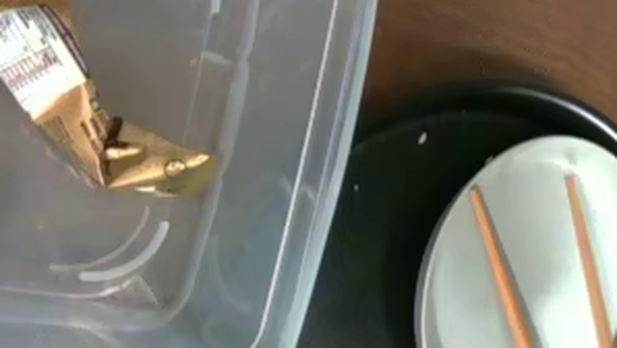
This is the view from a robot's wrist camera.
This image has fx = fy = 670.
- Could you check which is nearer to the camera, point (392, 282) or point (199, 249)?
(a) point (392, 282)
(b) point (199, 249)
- b
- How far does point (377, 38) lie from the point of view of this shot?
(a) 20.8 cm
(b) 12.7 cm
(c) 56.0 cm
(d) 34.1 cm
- d
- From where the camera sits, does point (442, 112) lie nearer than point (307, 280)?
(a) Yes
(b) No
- b
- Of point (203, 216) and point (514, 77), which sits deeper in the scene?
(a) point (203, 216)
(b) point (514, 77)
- b
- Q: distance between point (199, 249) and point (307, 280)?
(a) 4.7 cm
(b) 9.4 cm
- b
